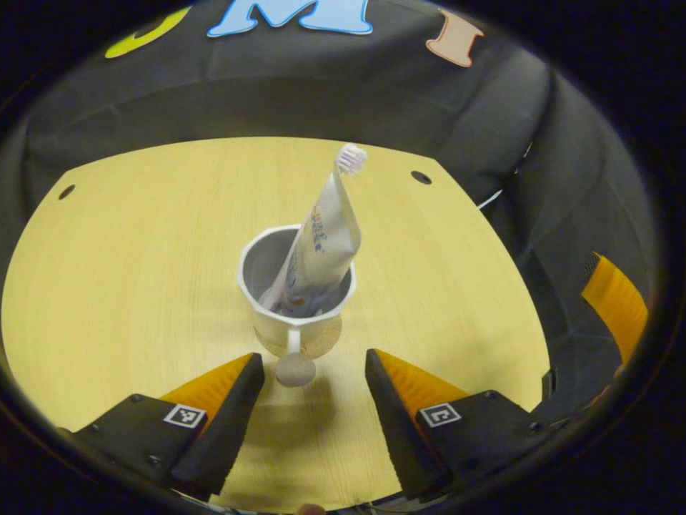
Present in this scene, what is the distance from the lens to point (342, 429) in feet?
0.645

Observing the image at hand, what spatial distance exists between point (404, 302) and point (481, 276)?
0.232 meters

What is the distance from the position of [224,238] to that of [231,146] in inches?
13.26

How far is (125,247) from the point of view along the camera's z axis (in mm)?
240

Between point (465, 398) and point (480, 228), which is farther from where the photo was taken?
point (480, 228)

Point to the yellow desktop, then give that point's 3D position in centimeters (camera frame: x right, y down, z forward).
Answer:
(130, 286), at (-29.2, 4.5, 21.2)

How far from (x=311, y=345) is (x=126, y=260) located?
1.019ft

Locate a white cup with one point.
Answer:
[259, 275]

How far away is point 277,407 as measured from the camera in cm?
19.4

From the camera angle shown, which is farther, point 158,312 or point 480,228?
point 480,228

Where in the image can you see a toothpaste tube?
(326, 239)

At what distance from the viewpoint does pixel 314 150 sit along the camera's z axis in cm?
50.4

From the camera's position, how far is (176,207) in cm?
31.5

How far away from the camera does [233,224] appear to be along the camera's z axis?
1.054ft

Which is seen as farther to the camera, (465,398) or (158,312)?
(158,312)

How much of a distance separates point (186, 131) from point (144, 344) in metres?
0.613

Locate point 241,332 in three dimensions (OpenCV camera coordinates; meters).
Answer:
(-0.117, 0.100, 0.234)

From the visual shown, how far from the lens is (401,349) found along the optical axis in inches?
11.12

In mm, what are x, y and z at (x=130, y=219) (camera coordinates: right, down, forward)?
(-376, -83, 271)

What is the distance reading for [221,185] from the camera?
0.368 meters
